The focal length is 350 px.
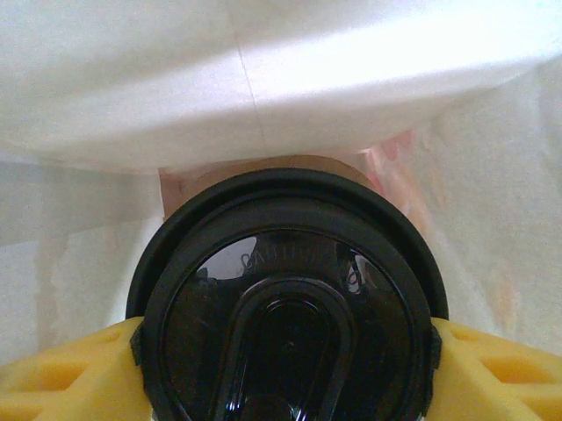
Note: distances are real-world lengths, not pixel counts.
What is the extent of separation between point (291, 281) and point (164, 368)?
3.8 cm

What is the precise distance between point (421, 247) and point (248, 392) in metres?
0.06

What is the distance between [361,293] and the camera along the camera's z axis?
0.270 feet

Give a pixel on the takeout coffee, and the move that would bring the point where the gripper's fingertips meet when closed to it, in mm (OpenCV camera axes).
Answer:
[290, 307], offset (1, -12, -11)

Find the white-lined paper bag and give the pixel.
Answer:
[264,79]

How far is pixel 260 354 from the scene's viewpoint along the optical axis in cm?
8.3

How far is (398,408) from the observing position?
0.275 ft

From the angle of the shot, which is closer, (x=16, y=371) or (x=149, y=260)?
(x=16, y=371)

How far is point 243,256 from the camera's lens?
0.08 m

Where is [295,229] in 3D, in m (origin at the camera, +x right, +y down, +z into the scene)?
(0.003, 0.005, 0.081)

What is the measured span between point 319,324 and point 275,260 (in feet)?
0.06

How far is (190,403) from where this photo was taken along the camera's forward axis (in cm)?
8.4

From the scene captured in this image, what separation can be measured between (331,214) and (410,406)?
51 mm

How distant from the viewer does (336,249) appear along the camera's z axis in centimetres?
8.2

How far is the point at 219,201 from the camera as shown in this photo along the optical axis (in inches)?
3.71

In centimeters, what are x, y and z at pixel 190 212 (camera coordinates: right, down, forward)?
(-2.5, 0.1, 9.3)

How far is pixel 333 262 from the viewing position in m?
0.08
